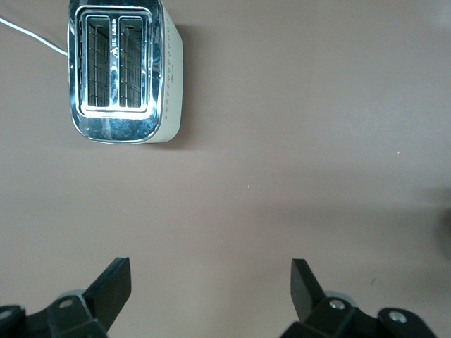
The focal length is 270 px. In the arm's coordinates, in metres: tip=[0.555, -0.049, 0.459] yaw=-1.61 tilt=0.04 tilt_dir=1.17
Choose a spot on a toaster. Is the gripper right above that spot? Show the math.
Toaster: pixel (125, 48)
Spot straight below the gripper: (230, 183)
Gap right in the image ≈ -0.167 m
Gap up in the image ≈ 0.249 m
Image right, in the arm's axes = (cos(yaw), sin(yaw)) = (cos(-1.61), sin(-1.61)) = (-0.039, -0.999)
Image up, in the arm's axes = (-sin(yaw), cos(yaw)) = (0.999, -0.039)
Move = gap right * image right + gap up * image up = -0.167 * (-0.039, -0.999) + 0.249 * (0.999, -0.039) = (0.255, 0.157) m
New position = tip + move = (0.555, -0.049) + (0.255, 0.157) = (0.810, 0.108) m
Length of the move = sqrt(0.255^2 + 0.157^2) = 0.299 m
Lined up (within 0.02 m)? 0.299 >= 0.02, so no
